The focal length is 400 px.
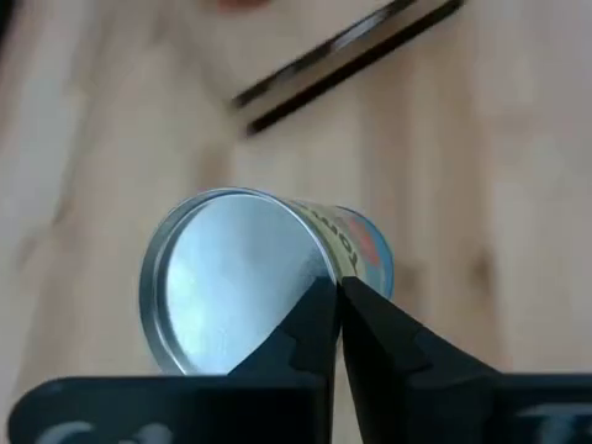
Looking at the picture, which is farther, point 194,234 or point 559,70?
point 559,70

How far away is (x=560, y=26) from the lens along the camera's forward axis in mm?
298

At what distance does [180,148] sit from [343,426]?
22.1 centimetres

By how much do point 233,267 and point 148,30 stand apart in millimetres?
302

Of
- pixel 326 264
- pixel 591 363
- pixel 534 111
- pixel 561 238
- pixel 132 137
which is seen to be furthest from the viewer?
pixel 132 137

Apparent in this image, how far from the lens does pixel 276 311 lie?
118 millimetres

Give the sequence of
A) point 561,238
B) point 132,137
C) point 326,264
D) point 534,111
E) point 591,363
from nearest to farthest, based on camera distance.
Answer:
point 326,264
point 591,363
point 561,238
point 534,111
point 132,137

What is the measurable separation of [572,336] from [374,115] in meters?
0.191

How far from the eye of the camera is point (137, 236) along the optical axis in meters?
0.284

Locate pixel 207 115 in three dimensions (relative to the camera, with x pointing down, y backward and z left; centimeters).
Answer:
(-8.2, -30.9, 6.8)

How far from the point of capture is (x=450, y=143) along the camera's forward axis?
0.921 feet

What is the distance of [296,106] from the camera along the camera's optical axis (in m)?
0.302

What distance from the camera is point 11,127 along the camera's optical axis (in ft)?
1.071

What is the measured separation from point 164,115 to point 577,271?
0.308 meters

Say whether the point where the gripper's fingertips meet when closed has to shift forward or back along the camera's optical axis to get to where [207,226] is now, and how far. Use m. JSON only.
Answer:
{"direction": "forward", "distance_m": 0.018}

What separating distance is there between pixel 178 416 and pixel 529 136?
12.04 inches

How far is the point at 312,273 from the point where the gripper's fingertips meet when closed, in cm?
1.0

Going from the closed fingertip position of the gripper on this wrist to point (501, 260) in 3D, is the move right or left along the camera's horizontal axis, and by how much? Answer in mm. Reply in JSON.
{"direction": "right", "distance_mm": 119}

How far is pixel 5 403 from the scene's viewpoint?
256 mm

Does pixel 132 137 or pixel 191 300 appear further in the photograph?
pixel 132 137

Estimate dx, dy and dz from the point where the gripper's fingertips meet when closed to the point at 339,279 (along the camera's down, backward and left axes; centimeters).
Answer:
(-0.5, 0.1, -0.1)

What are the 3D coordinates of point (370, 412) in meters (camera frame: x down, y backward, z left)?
(0.037, -0.077, -0.015)

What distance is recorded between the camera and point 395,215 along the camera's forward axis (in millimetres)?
269

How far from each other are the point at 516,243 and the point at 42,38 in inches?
16.45

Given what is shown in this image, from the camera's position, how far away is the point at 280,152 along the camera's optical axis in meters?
0.292

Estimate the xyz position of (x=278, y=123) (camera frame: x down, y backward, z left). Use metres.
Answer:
(-0.073, -0.299, 0.013)

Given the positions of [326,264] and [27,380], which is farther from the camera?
[27,380]
